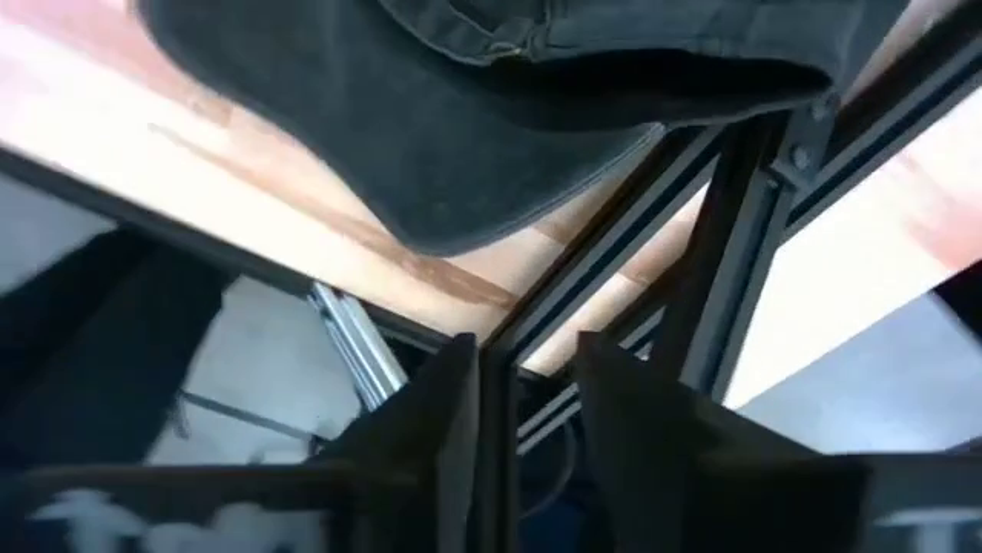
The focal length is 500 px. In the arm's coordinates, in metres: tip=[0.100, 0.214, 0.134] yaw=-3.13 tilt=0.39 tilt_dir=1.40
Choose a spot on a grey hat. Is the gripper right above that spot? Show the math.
Grey hat: at (471, 105)
Where the gripper would land: (538, 148)
Offset right in the picture ≈ -0.026 m
Offset up in the picture ≈ 0.007 m
Picture right, in the arm's axes = (cos(yaw), sin(yaw)) = (cos(-3.13), sin(-3.13)) = (-1.000, -0.012)
Picture up, in the arm's axes = (-sin(yaw), cos(yaw)) = (0.012, -1.000)
Move = offset right × picture right + offset up × picture up = -0.026 × (-1.000, -0.012) + 0.007 × (0.012, -1.000) = (0.026, -0.007) m
Goal = tip + move = (0.100, 0.214) + (0.026, -0.007) = (0.126, 0.207) m
Length of the move = √(0.026² + (-0.007)²) = 0.027 m
Lined up (within 0.02 m)? 0.027 ≥ 0.02, so no
